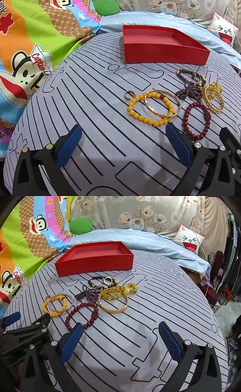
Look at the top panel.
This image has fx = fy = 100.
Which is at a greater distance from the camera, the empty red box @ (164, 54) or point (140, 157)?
the empty red box @ (164, 54)

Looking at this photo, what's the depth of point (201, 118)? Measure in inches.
4.9 inches

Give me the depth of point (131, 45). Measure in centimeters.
19.2 centimeters

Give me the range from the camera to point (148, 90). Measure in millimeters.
171 millimeters

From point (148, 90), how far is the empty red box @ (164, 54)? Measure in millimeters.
109 millimeters

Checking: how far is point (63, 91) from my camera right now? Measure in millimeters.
183 millimeters

